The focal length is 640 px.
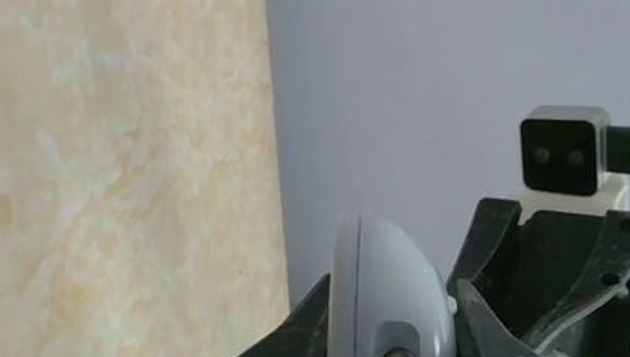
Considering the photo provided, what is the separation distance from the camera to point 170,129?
1.791 feet

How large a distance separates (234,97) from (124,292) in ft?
0.84

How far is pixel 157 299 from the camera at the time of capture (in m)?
0.52

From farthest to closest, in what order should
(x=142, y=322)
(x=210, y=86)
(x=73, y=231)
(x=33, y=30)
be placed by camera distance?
(x=210, y=86)
(x=142, y=322)
(x=73, y=231)
(x=33, y=30)

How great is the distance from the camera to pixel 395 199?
0.81 metres

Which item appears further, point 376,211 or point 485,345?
point 376,211

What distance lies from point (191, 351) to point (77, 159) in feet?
0.72

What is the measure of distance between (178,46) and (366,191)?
0.34 m

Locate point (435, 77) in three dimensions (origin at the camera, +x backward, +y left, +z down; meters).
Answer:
(-0.767, -0.147, -0.121)

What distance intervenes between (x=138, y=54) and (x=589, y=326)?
0.38 m

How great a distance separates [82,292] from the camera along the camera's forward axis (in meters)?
0.43

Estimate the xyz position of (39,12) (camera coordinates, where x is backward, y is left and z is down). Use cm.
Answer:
(-40.3, 16.0, -9.7)

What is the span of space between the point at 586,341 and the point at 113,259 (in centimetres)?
33.0

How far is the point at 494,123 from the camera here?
756 millimetres

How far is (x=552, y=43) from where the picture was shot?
2.359 feet

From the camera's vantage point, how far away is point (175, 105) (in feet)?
1.82

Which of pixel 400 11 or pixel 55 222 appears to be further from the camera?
pixel 400 11

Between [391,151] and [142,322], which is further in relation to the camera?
[391,151]

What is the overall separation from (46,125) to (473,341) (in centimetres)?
36.1

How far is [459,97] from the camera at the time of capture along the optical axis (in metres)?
0.76

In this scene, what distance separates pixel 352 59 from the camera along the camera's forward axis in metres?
0.79

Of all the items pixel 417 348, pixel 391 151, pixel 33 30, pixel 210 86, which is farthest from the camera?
pixel 391 151

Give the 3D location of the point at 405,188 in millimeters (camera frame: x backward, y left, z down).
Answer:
(-806, -117, 14)
